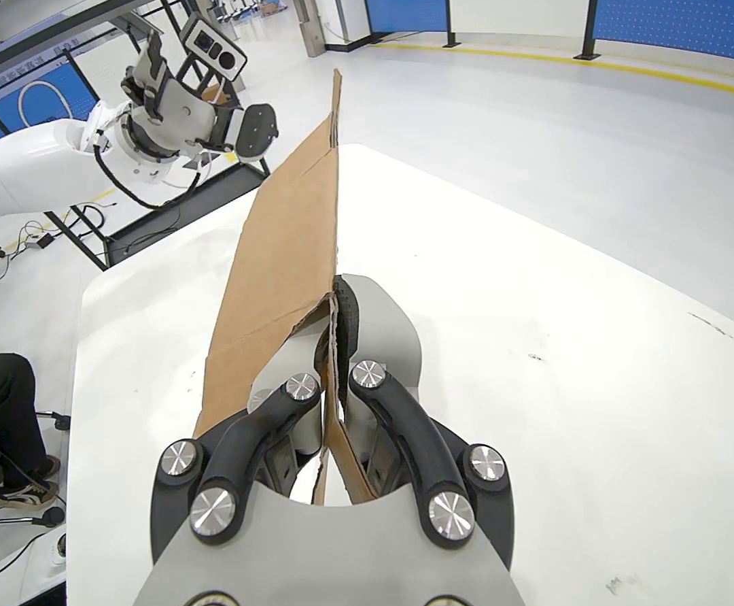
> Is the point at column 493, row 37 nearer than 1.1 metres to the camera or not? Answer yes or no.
no
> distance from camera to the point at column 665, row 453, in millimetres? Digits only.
226
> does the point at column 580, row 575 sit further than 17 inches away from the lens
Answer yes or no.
no
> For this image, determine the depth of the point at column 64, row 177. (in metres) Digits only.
0.321
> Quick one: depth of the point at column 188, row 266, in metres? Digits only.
0.507
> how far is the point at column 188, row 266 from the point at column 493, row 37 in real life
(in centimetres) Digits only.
338.6
